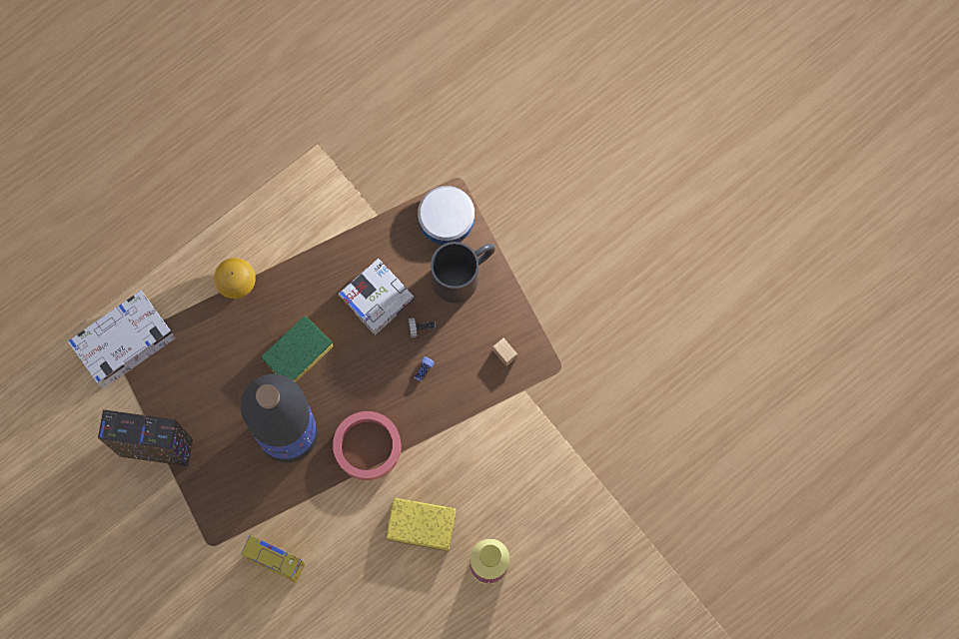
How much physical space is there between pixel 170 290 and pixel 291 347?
0.690 ft

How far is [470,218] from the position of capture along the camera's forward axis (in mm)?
2821

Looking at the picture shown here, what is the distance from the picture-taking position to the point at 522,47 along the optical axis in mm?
3572

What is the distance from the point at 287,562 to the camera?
2655 millimetres

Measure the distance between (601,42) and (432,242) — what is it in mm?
888

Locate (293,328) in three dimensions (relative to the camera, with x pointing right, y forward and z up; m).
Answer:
(-0.275, 2.787, -0.014)

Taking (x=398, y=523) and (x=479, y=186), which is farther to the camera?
(x=479, y=186)

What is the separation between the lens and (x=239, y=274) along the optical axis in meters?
2.777

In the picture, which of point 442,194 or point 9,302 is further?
point 9,302

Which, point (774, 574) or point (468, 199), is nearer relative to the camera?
point (468, 199)

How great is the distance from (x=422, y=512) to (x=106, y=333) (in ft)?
1.741

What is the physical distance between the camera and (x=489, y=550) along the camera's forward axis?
260.0 cm

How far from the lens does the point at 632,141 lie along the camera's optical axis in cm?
353.3

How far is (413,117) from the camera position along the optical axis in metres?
3.539

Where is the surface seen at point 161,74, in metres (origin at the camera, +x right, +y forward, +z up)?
(-0.599, 3.551, 0.462)

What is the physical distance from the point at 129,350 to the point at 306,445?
298mm

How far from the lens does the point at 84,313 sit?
3.449 meters
